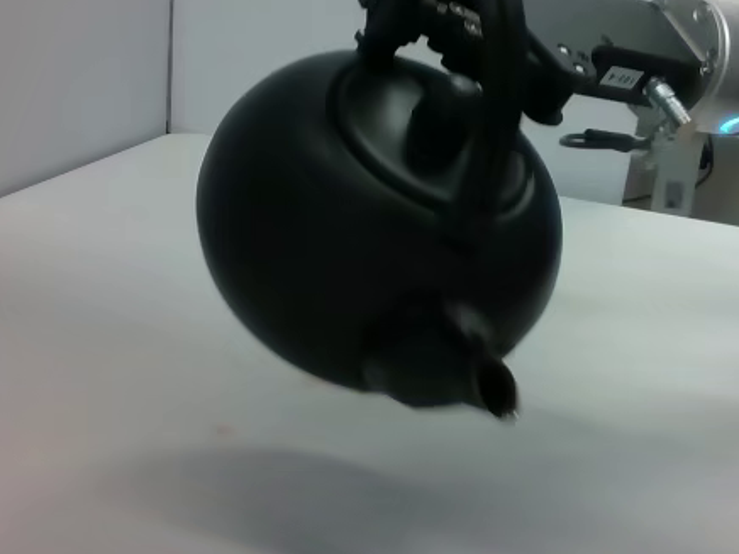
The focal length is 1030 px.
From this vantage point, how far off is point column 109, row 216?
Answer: In this image, the depth of point column 109, row 216 is roughly 27.3 inches.
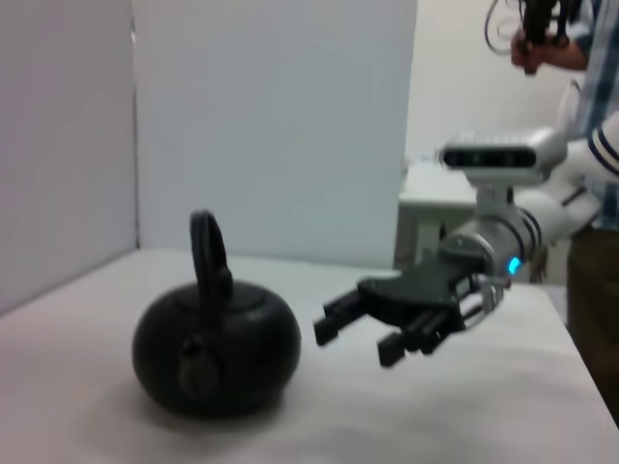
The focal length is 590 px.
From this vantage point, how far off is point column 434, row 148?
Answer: In this image, the depth of point column 434, row 148 is roughly 104.6 inches.
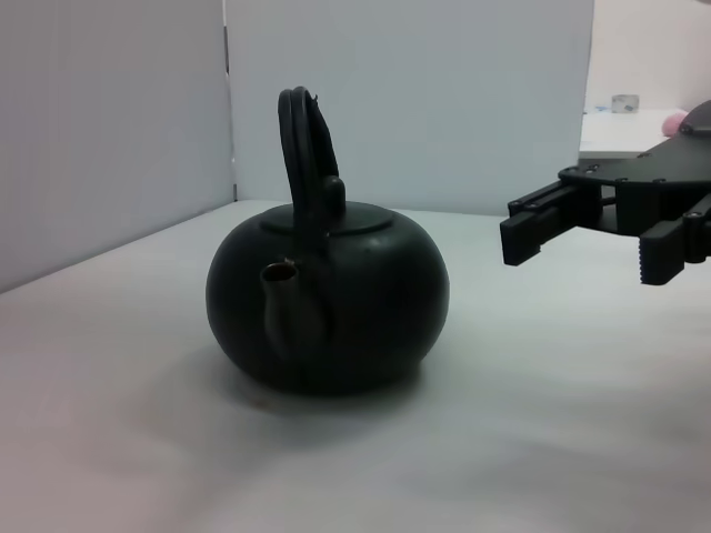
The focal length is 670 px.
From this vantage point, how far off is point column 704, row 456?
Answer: In this image, the depth of point column 704, row 456 is roughly 12.0 inches.
